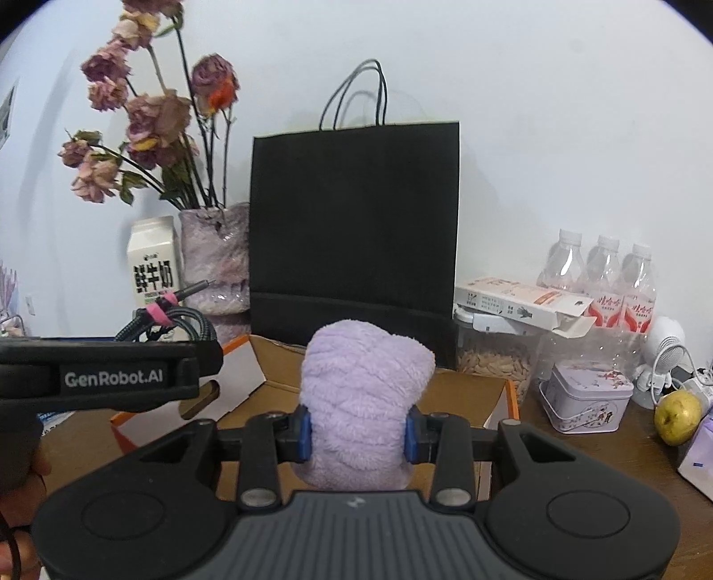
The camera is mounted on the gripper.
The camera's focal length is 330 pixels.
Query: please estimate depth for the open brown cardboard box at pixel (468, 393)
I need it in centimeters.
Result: 33.5 centimeters
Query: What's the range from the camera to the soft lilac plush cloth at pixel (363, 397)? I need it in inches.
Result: 4.4 inches
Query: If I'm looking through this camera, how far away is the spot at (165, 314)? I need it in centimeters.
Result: 20.1 centimeters
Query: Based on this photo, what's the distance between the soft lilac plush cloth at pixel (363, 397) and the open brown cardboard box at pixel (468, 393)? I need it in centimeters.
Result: 25.8 centimeters
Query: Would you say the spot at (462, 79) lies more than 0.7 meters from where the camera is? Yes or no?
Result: No
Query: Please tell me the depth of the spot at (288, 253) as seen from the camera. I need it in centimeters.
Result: 38.2 centimeters
